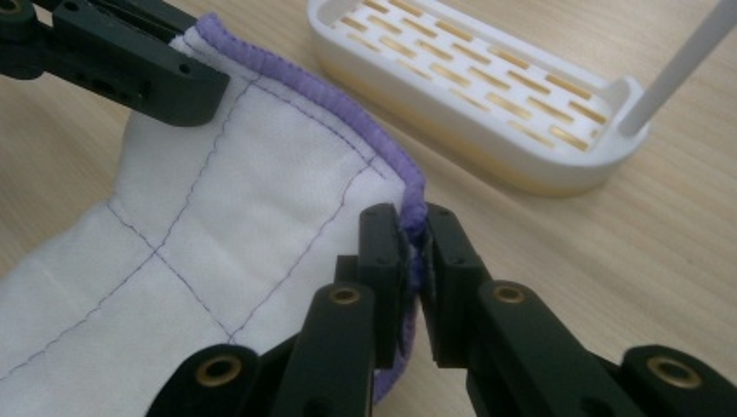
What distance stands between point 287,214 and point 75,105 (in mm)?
161

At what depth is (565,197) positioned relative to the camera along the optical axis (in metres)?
0.162

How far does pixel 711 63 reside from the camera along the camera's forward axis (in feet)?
0.634

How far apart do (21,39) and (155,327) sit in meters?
0.097

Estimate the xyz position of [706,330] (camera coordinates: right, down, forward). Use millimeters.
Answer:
(124, 45, 137)

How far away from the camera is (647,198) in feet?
0.529

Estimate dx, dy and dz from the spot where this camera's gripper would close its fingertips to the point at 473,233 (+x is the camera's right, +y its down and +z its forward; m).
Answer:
(0.035, 0.004, 0.046)

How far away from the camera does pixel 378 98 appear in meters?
0.185

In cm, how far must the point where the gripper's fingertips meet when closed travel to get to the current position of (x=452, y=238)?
3.2

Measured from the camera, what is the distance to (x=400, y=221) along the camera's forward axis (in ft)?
0.314

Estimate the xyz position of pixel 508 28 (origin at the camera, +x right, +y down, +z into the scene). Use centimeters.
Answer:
(7.9, -10.1, 21.1)

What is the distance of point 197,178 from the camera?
0.459 feet

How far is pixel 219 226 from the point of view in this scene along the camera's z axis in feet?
0.465

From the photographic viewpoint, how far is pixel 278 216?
0.416 feet

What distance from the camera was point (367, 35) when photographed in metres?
0.197

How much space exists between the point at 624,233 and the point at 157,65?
18.2 cm

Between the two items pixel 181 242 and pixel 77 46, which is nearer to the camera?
pixel 77 46

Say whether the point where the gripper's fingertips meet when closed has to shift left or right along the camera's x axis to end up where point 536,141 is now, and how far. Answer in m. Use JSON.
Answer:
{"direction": "right", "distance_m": 0.057}

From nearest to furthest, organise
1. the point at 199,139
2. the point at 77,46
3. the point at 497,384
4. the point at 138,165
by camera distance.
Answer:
the point at 497,384, the point at 77,46, the point at 199,139, the point at 138,165

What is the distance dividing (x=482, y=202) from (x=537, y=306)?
10.4 centimetres

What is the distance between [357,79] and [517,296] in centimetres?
14.6

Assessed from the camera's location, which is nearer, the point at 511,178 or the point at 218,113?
the point at 218,113

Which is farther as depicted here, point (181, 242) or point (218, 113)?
point (181, 242)

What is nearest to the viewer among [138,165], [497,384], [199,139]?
[497,384]

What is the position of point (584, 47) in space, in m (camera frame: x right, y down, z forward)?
(0.117, -0.087, 0.202)

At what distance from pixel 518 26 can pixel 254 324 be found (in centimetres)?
20.6

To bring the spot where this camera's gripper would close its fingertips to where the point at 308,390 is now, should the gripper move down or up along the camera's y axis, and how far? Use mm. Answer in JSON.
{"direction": "down", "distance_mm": 17}
